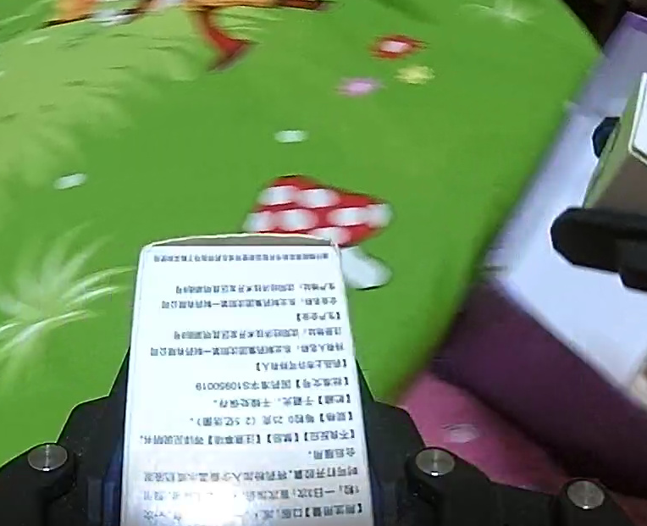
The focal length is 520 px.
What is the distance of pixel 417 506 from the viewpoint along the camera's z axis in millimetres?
78

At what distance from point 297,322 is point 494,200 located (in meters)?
0.176

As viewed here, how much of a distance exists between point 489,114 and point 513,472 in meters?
0.185

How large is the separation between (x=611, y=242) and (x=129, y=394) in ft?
0.384

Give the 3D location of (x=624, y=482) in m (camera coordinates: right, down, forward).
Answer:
(0.146, 0.104, 0.203)

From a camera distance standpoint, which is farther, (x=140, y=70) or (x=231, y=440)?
(x=140, y=70)

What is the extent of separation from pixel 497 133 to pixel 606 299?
0.105 m

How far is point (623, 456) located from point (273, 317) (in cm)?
19.3

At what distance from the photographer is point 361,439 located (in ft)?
0.270

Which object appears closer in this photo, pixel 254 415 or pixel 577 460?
pixel 254 415

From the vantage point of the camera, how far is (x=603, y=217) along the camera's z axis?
0.120m

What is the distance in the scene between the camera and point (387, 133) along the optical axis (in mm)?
268

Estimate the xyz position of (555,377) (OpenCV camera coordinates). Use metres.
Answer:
(0.100, 0.049, 0.205)

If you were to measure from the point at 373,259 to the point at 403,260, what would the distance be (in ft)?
0.042

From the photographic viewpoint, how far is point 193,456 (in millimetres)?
76

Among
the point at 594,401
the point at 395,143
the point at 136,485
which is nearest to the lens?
the point at 136,485

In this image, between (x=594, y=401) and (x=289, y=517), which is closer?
(x=289, y=517)

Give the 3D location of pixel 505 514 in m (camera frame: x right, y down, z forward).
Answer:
(0.032, 0.042, 0.076)

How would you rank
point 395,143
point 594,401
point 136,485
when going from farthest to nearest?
point 395,143 > point 594,401 > point 136,485

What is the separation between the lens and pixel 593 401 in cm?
19.4

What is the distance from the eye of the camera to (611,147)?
13.1 cm

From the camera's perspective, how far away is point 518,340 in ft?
0.690

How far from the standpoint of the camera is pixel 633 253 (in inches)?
4.48
